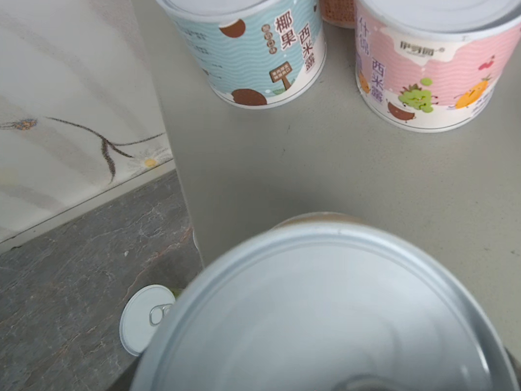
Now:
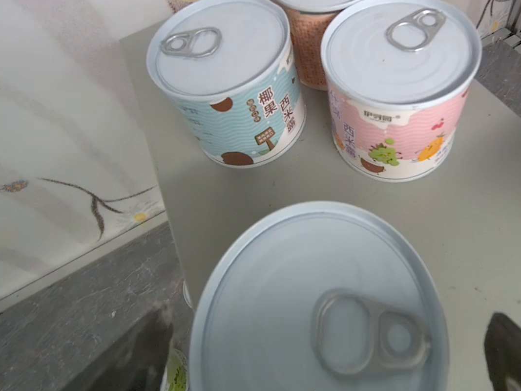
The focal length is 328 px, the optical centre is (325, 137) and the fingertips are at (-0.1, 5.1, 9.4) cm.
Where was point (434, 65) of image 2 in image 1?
out of view
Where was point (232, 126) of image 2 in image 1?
[244, 57]
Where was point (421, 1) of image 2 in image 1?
out of view
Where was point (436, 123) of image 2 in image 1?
[485, 61]
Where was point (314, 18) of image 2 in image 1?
out of view
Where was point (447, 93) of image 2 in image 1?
[504, 23]
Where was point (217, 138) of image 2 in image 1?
[227, 71]
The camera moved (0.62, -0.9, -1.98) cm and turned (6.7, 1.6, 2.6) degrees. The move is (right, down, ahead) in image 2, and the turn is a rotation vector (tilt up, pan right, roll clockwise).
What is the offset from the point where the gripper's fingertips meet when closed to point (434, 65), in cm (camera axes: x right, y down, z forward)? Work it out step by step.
Match in image 1: out of view, so can't triangulate
Estimated depth: about 14.9 cm
Right of the camera: about 4.9 cm
Down from the camera: about -3.1 cm
Offset = (right, down, depth) - fingertips = (4.9, -3.1, 14.9) - (-0.1, 5.1, 9.4) = (5.0, -8.2, 5.5) cm
Would closing now pinch that exact spot? no
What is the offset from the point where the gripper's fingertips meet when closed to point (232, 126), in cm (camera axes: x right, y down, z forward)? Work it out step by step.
Match in image 1: (244, 57)
Lens distortion: small, but non-square pixels can throw off triangulation
Estimated depth: about 17.0 cm
Right of the camera = (x - centre x) * depth / focal length = (232 - 325) * 17.0 / 328 = -4.8 cm
Down from the camera = (y - centre y) * depth / focal length = (126 - 137) * 17.0 / 328 = -0.6 cm
Offset = (right, down, depth) - fingertips = (-4.8, -0.6, 17.0) - (-0.1, 5.1, 9.4) = (-4.7, -5.7, 7.6) cm
Would closing now pinch that exact spot? no
